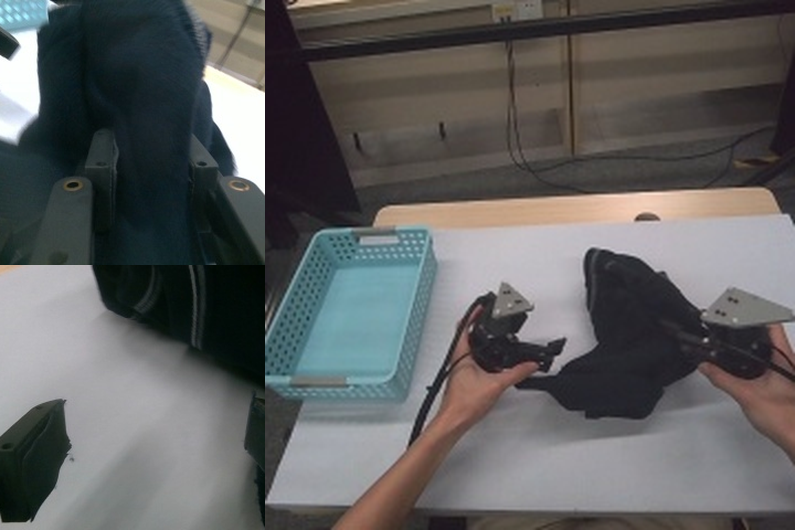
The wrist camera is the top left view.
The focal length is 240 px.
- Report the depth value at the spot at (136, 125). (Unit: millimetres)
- Around 92 millimetres.
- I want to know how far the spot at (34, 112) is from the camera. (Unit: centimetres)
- Around 26.3 centimetres.
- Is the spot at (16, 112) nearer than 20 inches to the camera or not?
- Yes.
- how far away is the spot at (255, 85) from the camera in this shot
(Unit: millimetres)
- Around 1416 millimetres.
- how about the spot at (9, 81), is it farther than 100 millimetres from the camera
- Yes.
